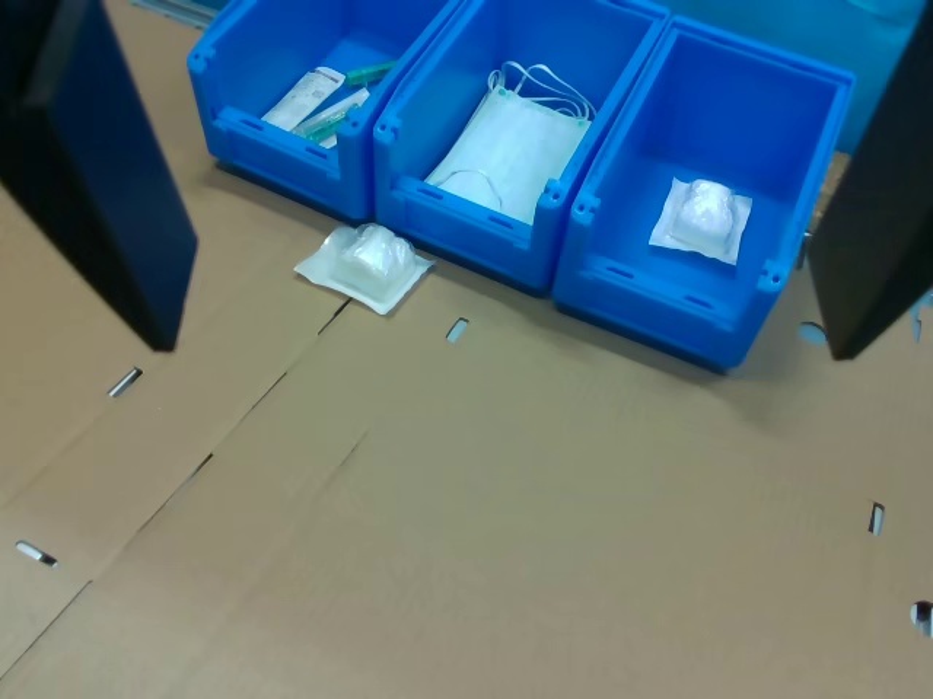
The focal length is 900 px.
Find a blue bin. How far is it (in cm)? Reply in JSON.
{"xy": [731, 109], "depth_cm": 75.4}
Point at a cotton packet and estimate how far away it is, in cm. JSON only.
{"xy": [365, 262], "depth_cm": 67.0}
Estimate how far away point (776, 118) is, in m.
0.74
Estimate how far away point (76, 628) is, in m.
0.49
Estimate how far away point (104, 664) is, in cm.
47.6
